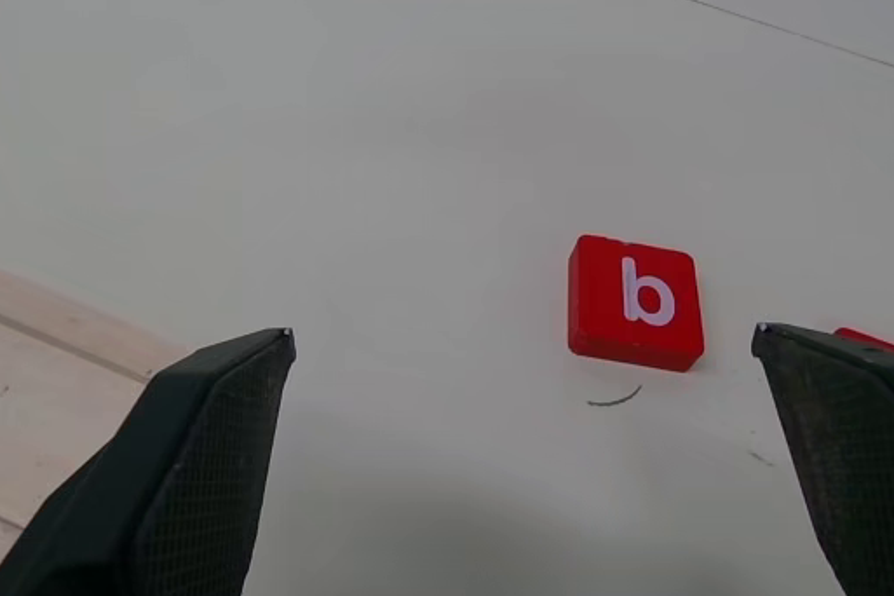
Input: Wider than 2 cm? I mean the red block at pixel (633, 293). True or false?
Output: True.
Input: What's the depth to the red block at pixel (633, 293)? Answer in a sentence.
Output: The red block at pixel (633, 293) lies at roughly 18.5 cm from the camera.
